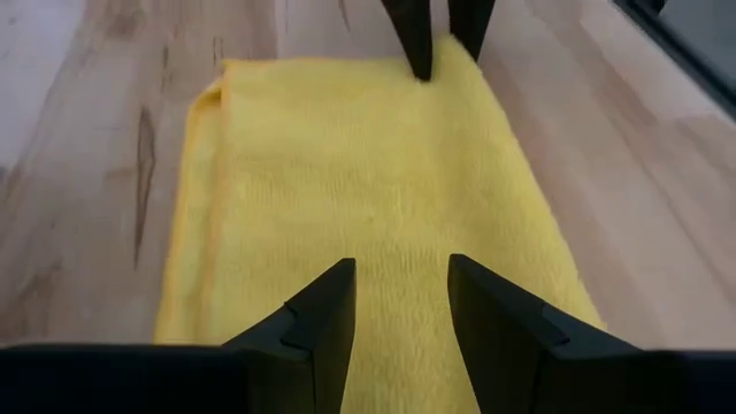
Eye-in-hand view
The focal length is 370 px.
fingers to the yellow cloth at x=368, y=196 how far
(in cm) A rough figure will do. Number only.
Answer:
6
